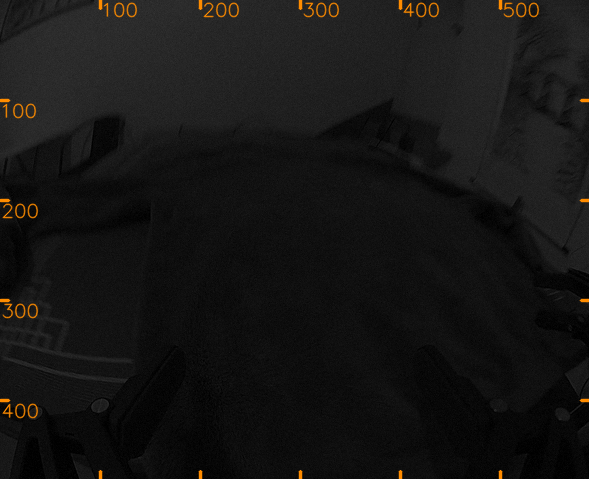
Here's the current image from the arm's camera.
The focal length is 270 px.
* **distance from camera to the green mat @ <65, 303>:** 148 mm
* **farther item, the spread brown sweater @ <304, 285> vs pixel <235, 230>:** pixel <235, 230>
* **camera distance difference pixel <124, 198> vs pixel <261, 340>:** 124 mm
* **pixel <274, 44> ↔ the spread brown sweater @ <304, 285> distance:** 2230 mm
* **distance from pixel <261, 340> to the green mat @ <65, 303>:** 156 mm
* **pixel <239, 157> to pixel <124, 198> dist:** 240 mm
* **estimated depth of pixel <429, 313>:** 190 mm
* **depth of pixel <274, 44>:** 1747 mm
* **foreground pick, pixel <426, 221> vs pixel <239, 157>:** pixel <426, 221>
